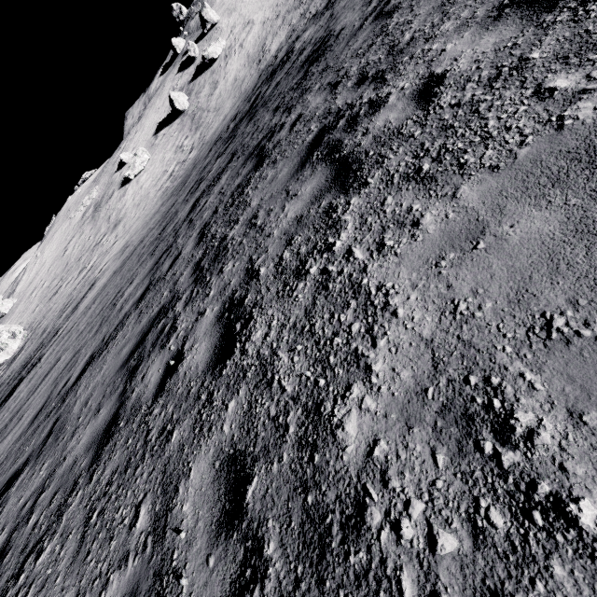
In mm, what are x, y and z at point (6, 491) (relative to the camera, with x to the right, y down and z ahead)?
(-5039, 3330, 5160)

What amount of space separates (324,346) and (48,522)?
381cm

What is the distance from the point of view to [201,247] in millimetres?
5887

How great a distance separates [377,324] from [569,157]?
1.30 metres

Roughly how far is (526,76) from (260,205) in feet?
11.3

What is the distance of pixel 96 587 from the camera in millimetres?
2094

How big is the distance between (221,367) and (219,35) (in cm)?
5193

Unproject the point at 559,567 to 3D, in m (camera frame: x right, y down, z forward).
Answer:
(0.73, 0.75, 0.83)

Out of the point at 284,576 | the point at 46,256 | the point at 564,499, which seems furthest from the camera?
the point at 46,256

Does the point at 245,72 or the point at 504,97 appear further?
the point at 245,72

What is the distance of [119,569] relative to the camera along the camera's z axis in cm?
204

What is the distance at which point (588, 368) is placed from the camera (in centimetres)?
103

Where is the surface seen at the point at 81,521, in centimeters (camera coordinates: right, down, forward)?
(-201, 207, 277)

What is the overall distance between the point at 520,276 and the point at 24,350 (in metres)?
29.2

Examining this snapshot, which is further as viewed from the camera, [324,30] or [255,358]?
[324,30]

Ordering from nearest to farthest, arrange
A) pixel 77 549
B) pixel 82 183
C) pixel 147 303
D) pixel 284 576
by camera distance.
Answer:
1. pixel 284 576
2. pixel 77 549
3. pixel 147 303
4. pixel 82 183

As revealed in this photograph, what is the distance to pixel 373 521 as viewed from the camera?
1.19m

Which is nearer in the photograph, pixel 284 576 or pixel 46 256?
pixel 284 576

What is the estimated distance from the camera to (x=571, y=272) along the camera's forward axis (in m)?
1.23

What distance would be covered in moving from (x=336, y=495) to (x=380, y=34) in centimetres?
777

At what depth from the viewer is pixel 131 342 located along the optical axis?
5293mm

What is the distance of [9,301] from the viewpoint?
35406 mm

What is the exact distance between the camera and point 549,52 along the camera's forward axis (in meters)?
2.12
